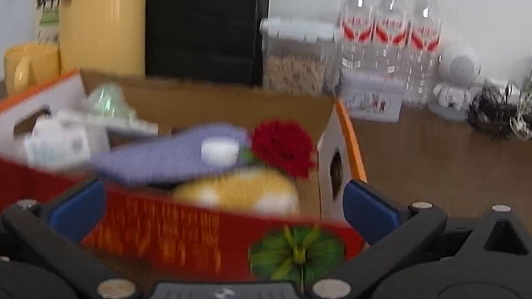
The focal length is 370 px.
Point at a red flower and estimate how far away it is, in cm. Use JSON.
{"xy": [282, 146], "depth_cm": 26.4}
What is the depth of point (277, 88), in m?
0.583
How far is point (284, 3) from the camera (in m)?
0.669
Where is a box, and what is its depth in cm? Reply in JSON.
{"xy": [151, 237], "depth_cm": 22.1}
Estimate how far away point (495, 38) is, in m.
0.563
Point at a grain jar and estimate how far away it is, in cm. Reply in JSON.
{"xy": [294, 55], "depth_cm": 55.9}
